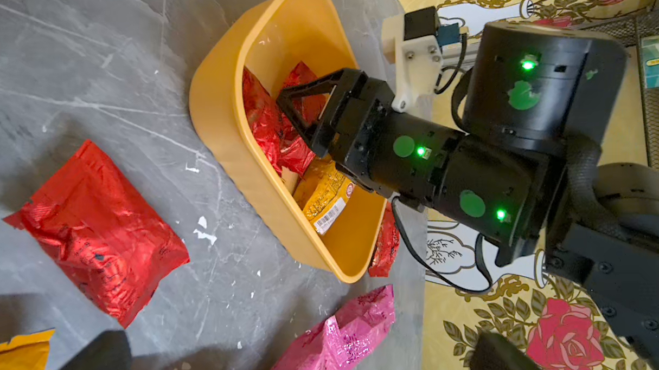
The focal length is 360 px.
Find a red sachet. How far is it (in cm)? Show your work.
Pixel: (87, 216)
Endpoints: (48, 181), (157, 284)
Span in pixels = √((157 - 48)² + (284 - 181)²) = 150 px
True span ≈ 8.4 cm
Depth = focal length × true span / span in pixels = 360 × 8.4 / 150 = 20.2 cm
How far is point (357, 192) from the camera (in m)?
0.42
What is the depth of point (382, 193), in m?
0.31
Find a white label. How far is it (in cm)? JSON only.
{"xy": [337, 207], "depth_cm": 37.7}
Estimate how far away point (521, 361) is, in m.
0.08
